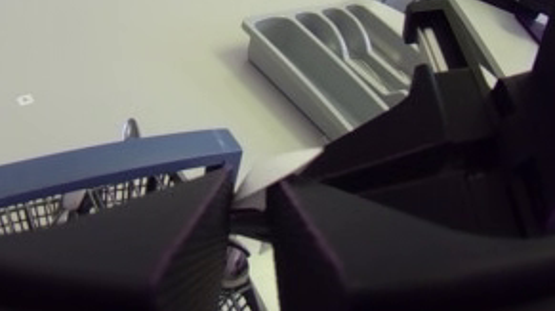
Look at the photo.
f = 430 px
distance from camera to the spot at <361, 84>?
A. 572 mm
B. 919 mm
A
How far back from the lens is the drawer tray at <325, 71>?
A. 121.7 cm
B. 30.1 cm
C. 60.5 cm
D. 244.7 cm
C
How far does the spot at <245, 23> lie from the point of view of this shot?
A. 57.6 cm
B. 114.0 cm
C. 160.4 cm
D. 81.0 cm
A
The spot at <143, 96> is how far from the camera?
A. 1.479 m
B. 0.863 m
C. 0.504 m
C
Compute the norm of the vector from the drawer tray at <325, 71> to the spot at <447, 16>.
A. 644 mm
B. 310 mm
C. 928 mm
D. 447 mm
D
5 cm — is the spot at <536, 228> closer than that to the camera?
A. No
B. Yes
A
